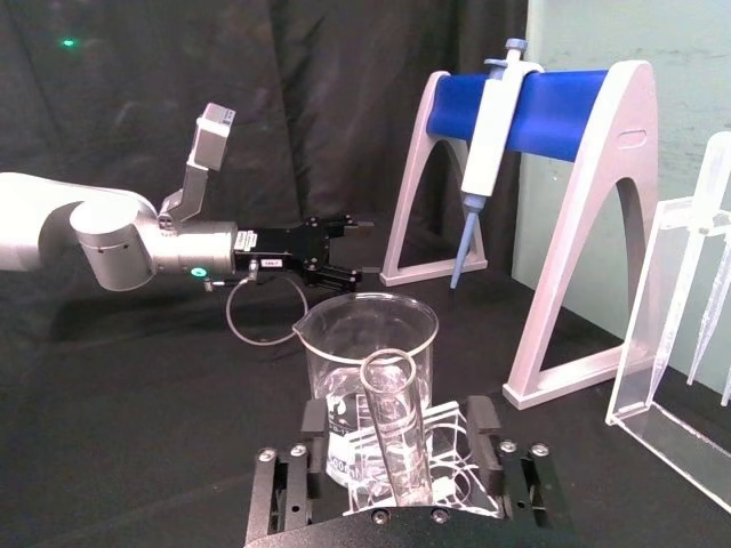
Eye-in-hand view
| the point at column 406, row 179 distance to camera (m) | 0.593 |
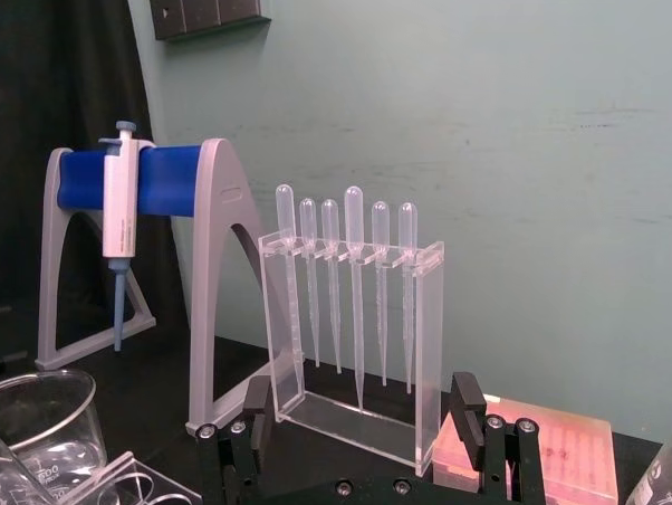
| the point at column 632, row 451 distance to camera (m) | 0.377 |
